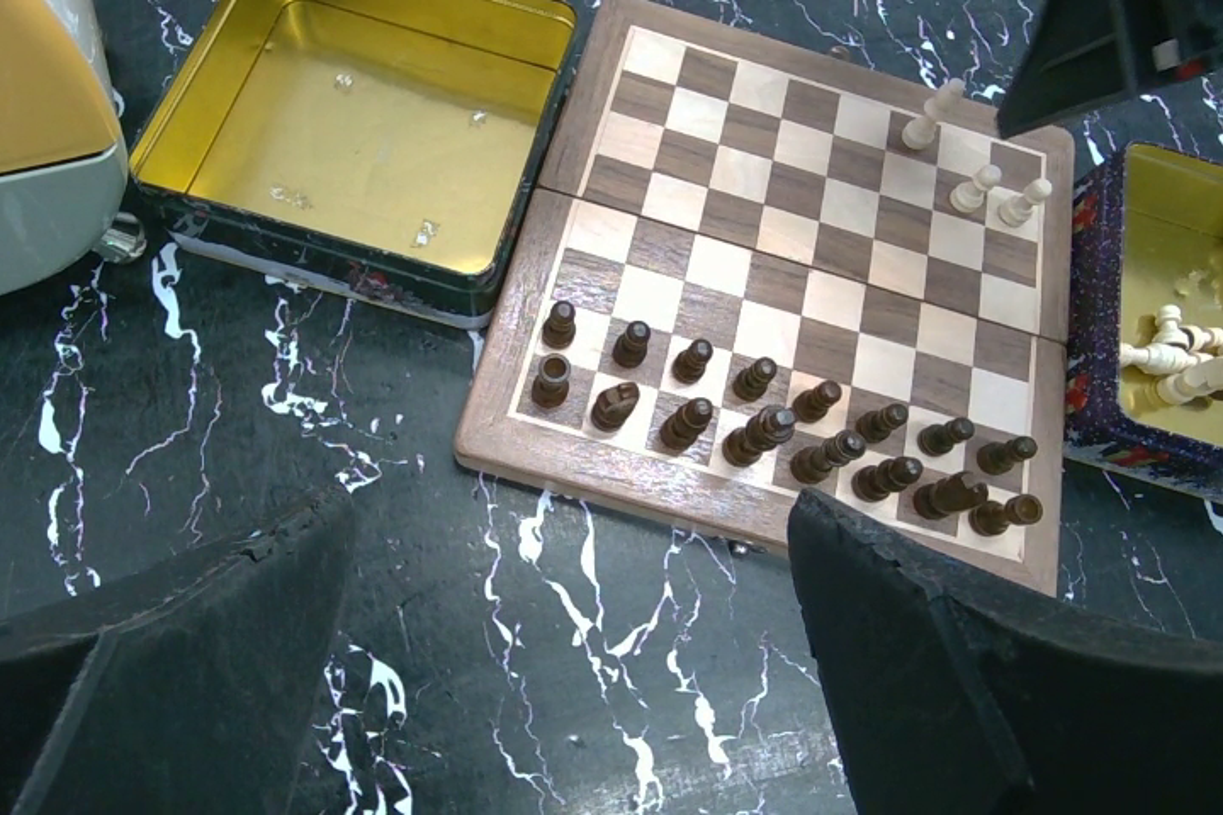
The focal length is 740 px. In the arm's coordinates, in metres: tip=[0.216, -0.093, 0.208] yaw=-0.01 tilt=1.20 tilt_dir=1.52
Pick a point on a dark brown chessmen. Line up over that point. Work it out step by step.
Dark brown chessmen: at (1001, 454)
Where the gripper would land: (519, 589)
Error right in the picture ≈ 0.222 m
Error up in the picture ≈ 0.061 m
Picture right, in the arm's axes = (cos(yaw), sin(yaw)) = (cos(-0.01), sin(-0.01)) = (1.000, -0.010)
Picture up, in the arm's axes = (-sin(yaw), cos(yaw)) = (0.010, 1.000)
Move = error right × picture right + error up × picture up = 0.222 × (1.000, -0.010) + 0.061 × (0.010, 1.000) = (0.223, 0.059) m
New position = tip + move = (0.216, -0.093) + (0.223, 0.059) = (0.439, -0.034) m
Distance to move = √(0.223² + 0.059²) = 0.231 m
Lined up already (within 0.02 m)? 0.231 ≥ 0.02, so no
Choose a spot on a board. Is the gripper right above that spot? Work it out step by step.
Board: at (851, 309)
Where the gripper would land: (519, 589)
Error right in the picture ≈ 0.163 m
Error up in the picture ≈ 0.138 m
Picture right, in the arm's axes = (cos(yaw), sin(yaw)) = (cos(-0.01), sin(-0.01)) = (1.000, -0.010)
Picture up, in the arm's axes = (-sin(yaw), cos(yaw)) = (0.010, 1.000)
Move = error right × picture right + error up × picture up = 0.163 × (1.000, -0.010) + 0.138 × (0.010, 1.000) = (0.164, 0.136) m
New position = tip + move = (0.216, -0.093) + (0.164, 0.136) = (0.380, 0.043) m
Distance to move = √(0.164² + 0.136²) = 0.213 m
Lined up (within 0.02 m)? 0.213 ≥ 0.02, so no
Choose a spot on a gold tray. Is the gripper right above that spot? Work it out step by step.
Gold tray: at (347, 119)
Where the gripper would land: (519, 589)
Error right in the picture ≈ -0.101 m
Error up in the picture ≈ 0.246 m
Picture right, in the arm's axes = (cos(yaw), sin(yaw)) = (cos(-0.01), sin(-0.01)) = (1.000, -0.010)
Picture up, in the arm's axes = (-sin(yaw), cos(yaw)) = (0.010, 1.000)
Move = error right × picture right + error up × picture up = -0.101 × (1.000, -0.010) + 0.246 × (0.010, 1.000) = (-0.099, 0.247) m
New position = tip + move = (0.216, -0.093) + (-0.099, 0.247) = (0.117, 0.154) m
Distance to move = √((-0.099)² + 0.247²) = 0.266 m
Lined up (within 0.02 m)? 0.266 ≥ 0.02, so no
